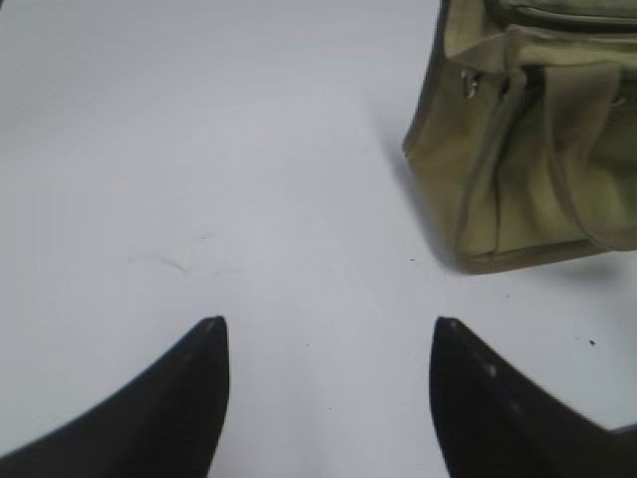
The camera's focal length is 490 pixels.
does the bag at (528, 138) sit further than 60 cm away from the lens nope
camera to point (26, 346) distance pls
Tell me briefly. About 38.2 cm.
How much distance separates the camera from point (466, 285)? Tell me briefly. 40.9 cm, roughly.
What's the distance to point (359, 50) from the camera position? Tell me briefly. Maybe 65.3 cm.
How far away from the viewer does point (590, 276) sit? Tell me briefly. That's 41.1 cm.
